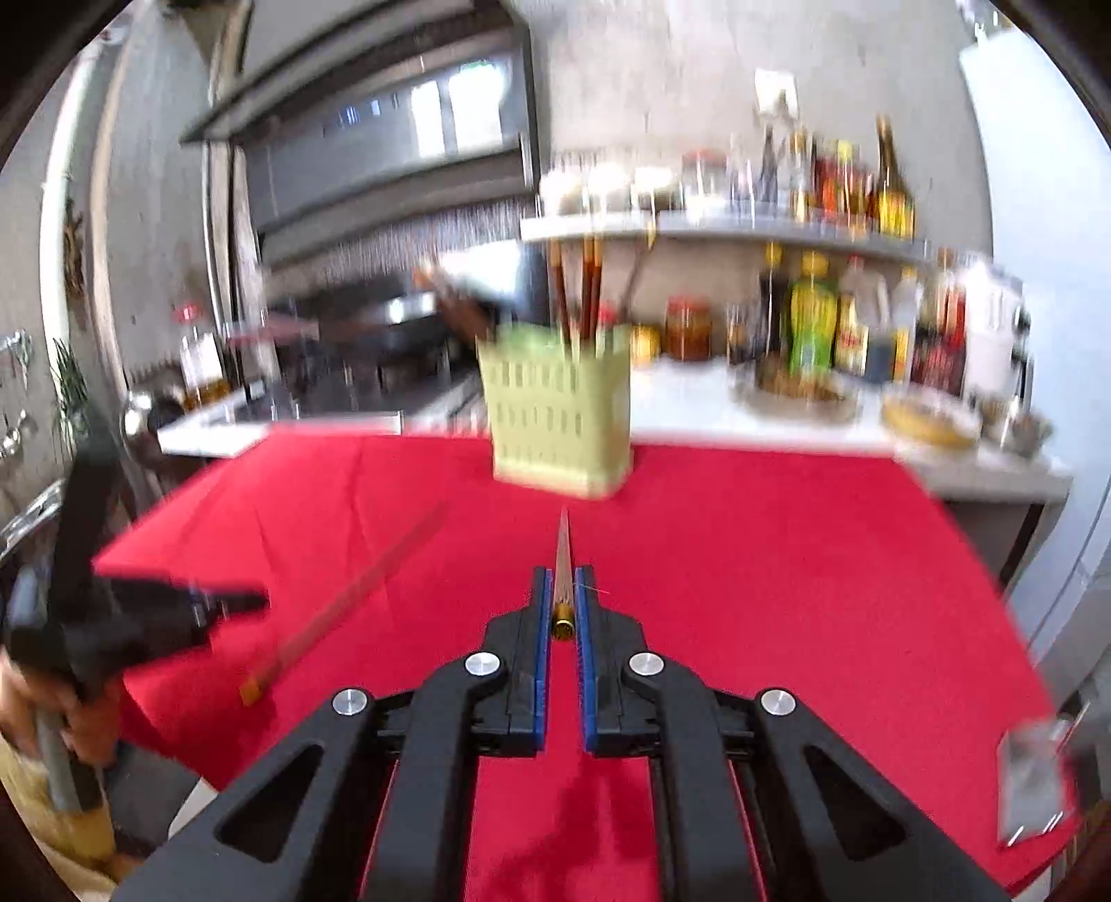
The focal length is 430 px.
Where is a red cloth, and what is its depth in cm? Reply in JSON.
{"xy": [812, 574], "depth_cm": 27.1}
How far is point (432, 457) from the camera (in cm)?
49.8
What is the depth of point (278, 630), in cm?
25.6
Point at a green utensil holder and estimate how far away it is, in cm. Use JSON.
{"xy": [557, 405], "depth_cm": 38.7}
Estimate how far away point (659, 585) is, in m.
0.285
